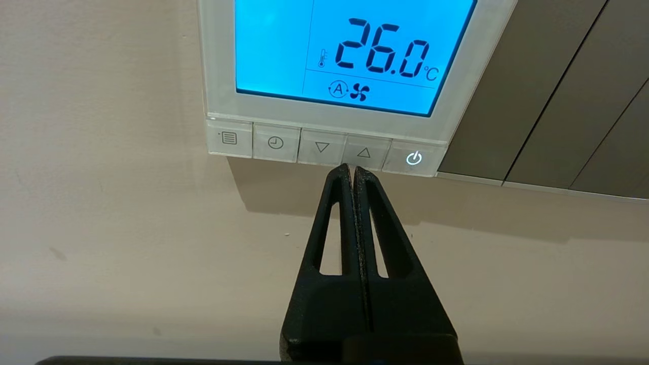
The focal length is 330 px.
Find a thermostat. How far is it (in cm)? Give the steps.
Position in the image: (343, 76)
Edge pixels: (204, 88), (474, 88)
Size in the image = 474 - 204 = 270 px
Physical size: about 8.6 cm
Distance = focal length * physical size / size in the image = 330 * 8.6 / 270 = 10.5 cm
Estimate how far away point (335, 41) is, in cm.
9.6
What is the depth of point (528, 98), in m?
0.112
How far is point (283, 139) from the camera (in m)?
0.116
